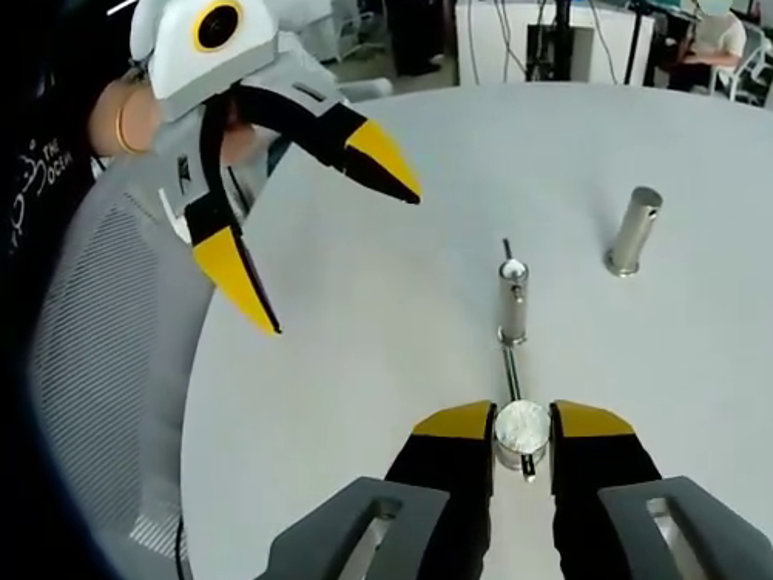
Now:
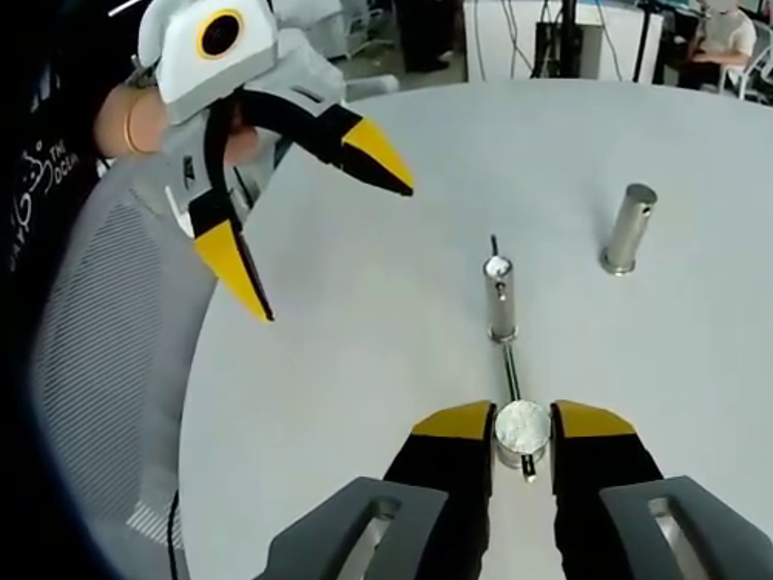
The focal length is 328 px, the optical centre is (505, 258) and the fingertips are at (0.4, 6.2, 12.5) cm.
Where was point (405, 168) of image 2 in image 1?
[410, 174]
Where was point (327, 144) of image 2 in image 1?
[330, 146]
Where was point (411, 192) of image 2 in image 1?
[417, 199]
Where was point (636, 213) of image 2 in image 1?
[642, 215]
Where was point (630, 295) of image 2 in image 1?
[632, 296]
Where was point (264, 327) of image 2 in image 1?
[267, 335]
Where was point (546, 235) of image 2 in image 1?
[550, 238]
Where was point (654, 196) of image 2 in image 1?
[660, 199]
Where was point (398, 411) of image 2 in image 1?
[399, 415]
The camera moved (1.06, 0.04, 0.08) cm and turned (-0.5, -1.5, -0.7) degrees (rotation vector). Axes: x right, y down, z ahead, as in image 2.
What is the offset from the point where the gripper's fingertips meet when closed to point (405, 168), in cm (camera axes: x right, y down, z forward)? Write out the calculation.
Match in image 1: (410, 174)
Lens distortion: too large to triangulate
Depth ≈ 15.9 cm
Right of the camera ≈ -5.2 cm
Down from the camera ≈ -4.6 cm
Offset = (right, down, depth) − fingertips = (-5.2, -4.6, 15.9) − (0.4, 6.2, 12.5) = (-5.6, -10.8, 3.4) cm
Between the fingers? no
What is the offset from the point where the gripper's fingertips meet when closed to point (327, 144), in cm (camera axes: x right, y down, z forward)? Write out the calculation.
Match in image 1: (330, 146)
Lens distortion: too large to triangulate
Depth ≈ 14.9 cm
Right of the camera ≈ -9.5 cm
Down from the camera ≈ -6.1 cm
Offset = (right, down, depth) − fingertips = (-9.5, -6.1, 14.9) − (0.4, 6.2, 12.5) = (-9.9, -12.3, 2.4) cm
Between the fingers? no
